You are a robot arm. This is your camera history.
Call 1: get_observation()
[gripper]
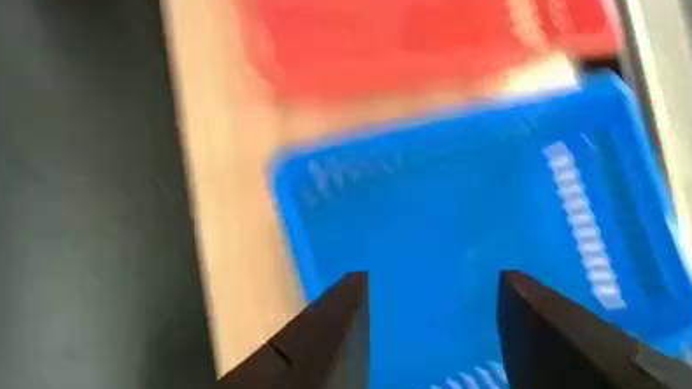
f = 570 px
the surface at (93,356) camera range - 26 centimeters.
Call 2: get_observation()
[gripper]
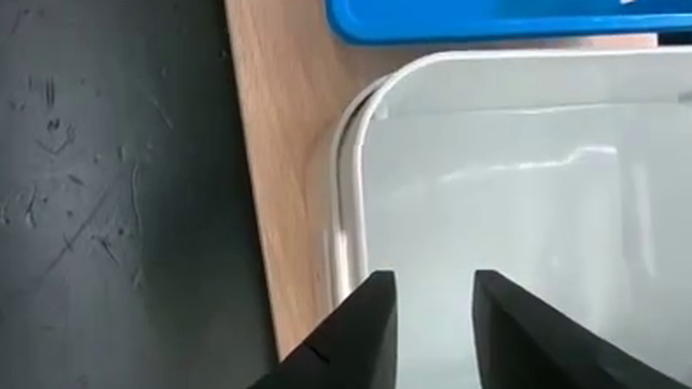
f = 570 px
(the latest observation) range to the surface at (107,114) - 25 centimeters.
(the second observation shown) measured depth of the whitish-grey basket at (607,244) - 27 centimeters.
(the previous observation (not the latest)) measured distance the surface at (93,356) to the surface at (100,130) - 10 centimeters.
